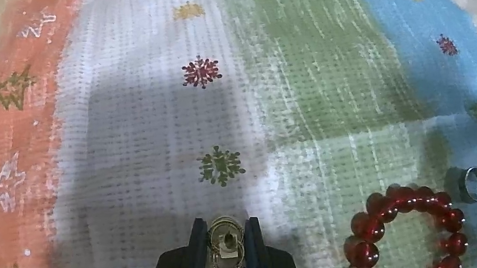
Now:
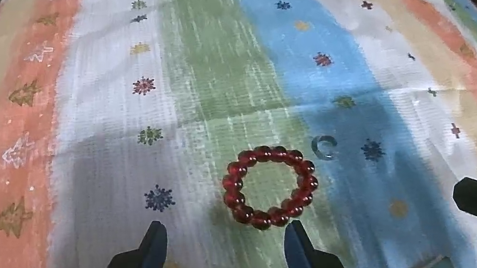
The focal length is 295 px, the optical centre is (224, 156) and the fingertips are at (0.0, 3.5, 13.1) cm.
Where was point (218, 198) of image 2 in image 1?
out of view
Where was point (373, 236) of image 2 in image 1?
out of view
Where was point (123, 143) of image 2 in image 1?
[171, 182]
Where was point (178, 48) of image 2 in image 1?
[248, 10]
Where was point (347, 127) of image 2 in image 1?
out of view
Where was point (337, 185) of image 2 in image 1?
out of view
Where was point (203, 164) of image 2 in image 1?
[315, 220]
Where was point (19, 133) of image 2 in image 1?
[6, 153]
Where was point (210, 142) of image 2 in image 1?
[324, 181]
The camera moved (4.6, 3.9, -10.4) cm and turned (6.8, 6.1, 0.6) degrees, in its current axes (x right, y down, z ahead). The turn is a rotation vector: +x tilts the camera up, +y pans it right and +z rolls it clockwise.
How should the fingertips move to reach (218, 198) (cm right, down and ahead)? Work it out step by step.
Same point in image 1: out of view, so can't triangulate
Depth by eye ~ 21.8 cm
Right of the camera = (x - centre x) * depth / focal length = (218 - 224) * 21.8 / 295 = -0.4 cm
Down from the camera = (y - centre y) * depth / focal length = (198 - 156) * 21.8 / 295 = 3.1 cm
Offset = (right, down, depth) - fingertips = (-0.4, 3.1, 21.8) - (0.0, 3.5, 13.1) = (-0.4, -0.4, 8.7) cm
Would closing now pinch that exact spot? no
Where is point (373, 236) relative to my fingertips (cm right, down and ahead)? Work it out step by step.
Same point in image 1: out of view, so can't triangulate
Depth by eye ~ 20.6 cm
Right of the camera ~ 11.8 cm
Down from the camera ~ 6.3 cm
Offset = (right, down, depth) - fingertips = (11.8, 6.3, 20.6) - (0.0, 3.5, 13.1) = (11.8, 2.8, 7.5) cm
Would closing now pinch that exact spot? no
